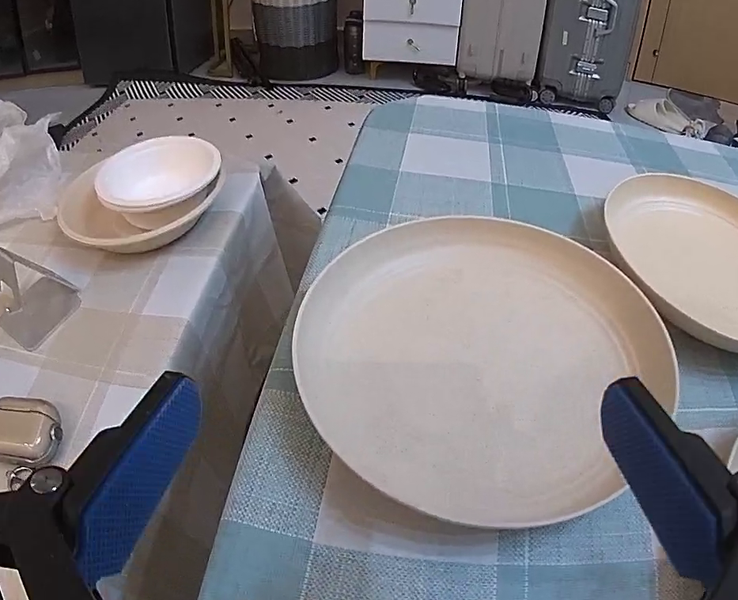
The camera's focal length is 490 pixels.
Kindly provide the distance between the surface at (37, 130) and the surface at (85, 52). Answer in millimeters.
The distance is about 1983 mm.
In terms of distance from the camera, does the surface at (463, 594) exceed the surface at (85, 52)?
Nope.
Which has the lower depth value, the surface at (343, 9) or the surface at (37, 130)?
Pretty sure it's the surface at (37, 130).
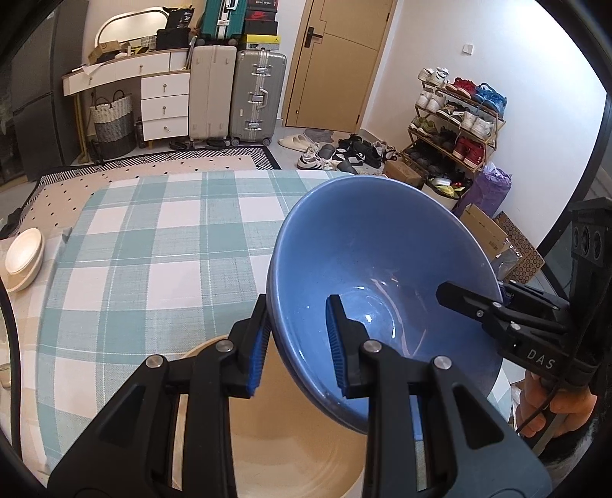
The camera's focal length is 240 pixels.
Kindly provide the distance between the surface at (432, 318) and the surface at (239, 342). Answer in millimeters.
The distance is about 195 mm.
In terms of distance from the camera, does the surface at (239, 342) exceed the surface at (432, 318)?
Nope.
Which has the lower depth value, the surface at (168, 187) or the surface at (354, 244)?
Pretty sure it's the surface at (354, 244).
